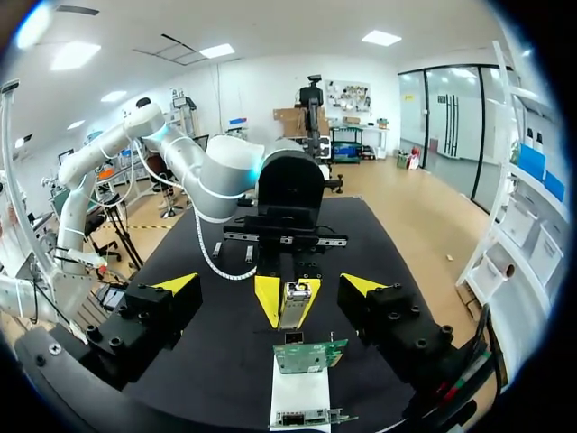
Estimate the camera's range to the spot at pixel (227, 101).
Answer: 3319 millimeters
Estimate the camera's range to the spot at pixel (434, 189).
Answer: 2266 millimeters
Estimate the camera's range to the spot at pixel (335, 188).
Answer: 2505 millimeters
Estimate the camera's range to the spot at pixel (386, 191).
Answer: 2342 millimeters
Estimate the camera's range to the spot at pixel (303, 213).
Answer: 211 millimeters
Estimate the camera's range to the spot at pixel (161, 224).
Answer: 2133 millimeters
